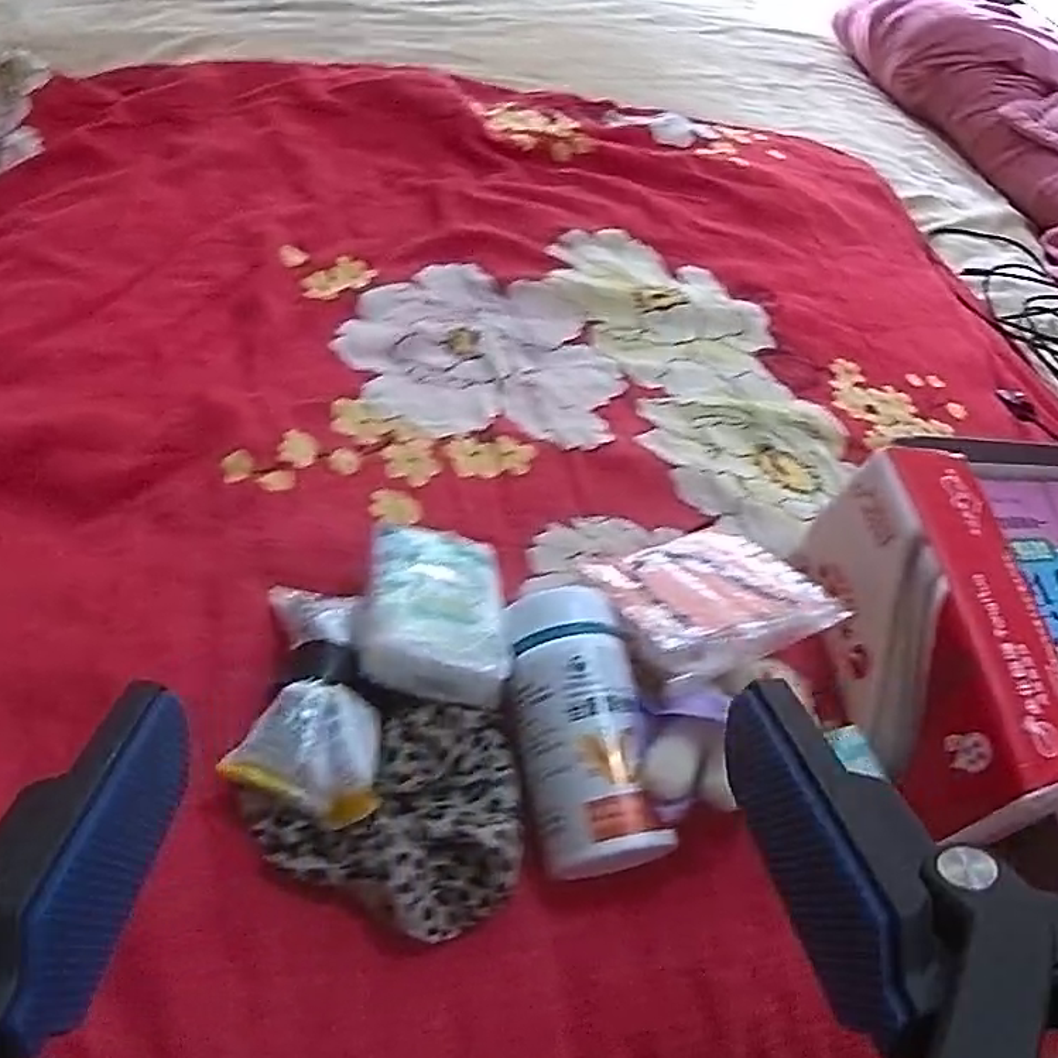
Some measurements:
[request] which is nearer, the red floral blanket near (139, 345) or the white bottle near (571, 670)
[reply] The white bottle sits closer.
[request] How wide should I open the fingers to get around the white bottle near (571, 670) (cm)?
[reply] That'd be about 5 cm.
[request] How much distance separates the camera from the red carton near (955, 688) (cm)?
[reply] The depth is 31 cm.
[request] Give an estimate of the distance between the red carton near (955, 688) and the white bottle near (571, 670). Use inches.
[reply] My estimate is 6 in.
